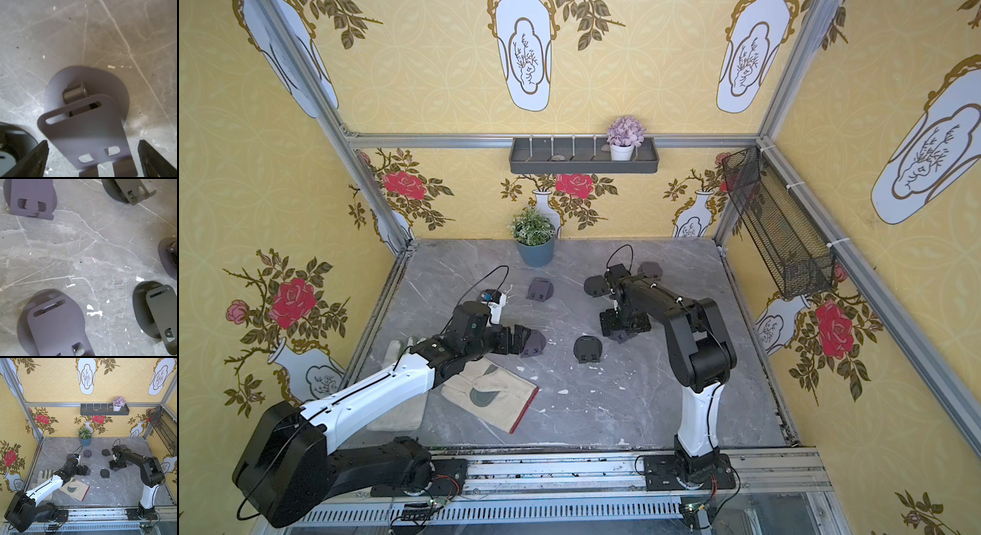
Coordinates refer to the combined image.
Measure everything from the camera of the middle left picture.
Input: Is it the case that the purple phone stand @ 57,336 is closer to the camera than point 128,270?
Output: Yes.
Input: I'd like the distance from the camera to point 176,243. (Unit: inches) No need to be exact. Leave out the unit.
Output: 13
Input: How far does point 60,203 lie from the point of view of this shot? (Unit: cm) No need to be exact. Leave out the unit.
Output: 28
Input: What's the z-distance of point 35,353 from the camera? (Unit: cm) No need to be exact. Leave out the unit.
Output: 19
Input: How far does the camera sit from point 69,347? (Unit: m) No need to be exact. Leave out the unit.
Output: 0.19
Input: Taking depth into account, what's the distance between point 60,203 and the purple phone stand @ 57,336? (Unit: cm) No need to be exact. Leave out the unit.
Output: 19
